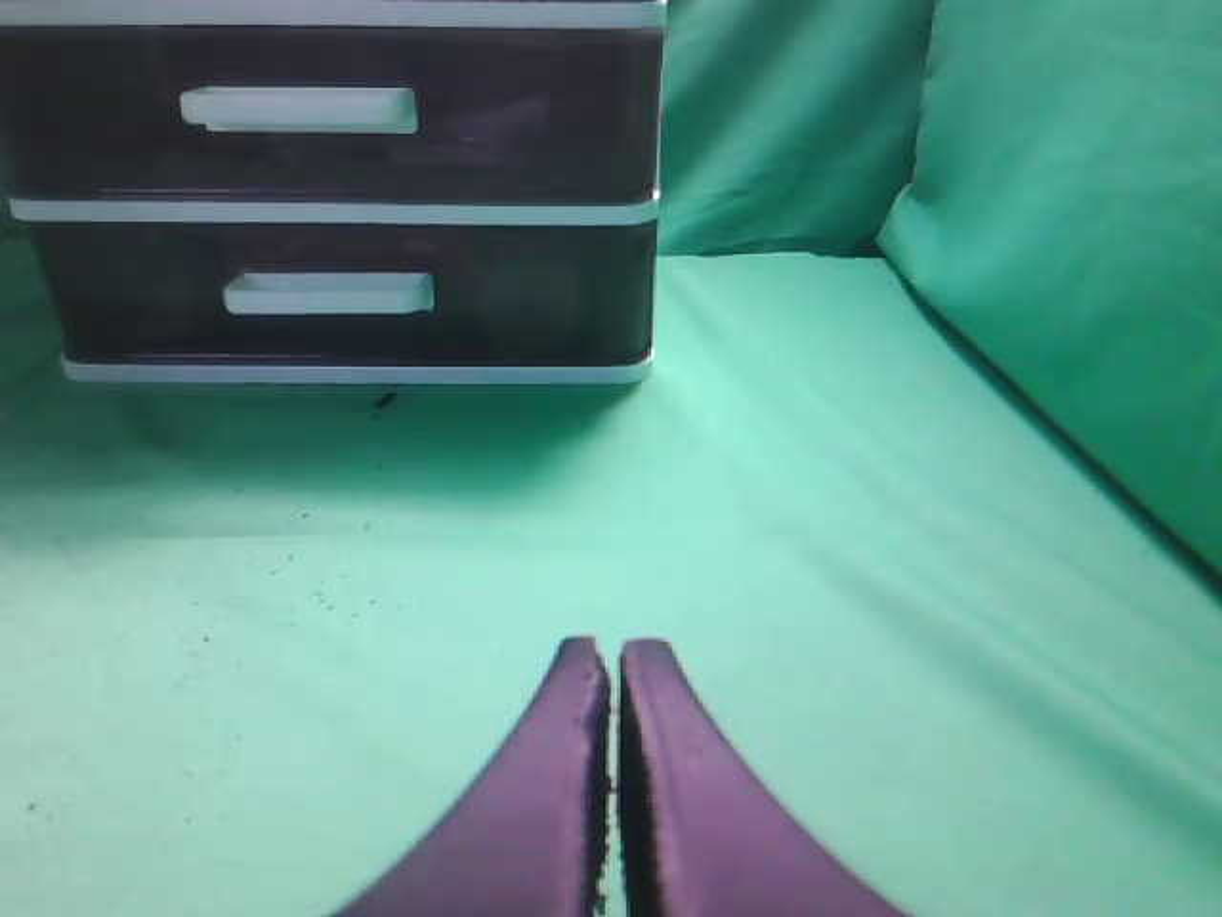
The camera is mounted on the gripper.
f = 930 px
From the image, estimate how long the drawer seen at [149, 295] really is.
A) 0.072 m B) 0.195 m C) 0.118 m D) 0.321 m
D

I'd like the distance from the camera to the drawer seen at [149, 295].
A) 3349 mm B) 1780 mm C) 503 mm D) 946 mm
C

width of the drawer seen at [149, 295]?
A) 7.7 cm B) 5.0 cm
A

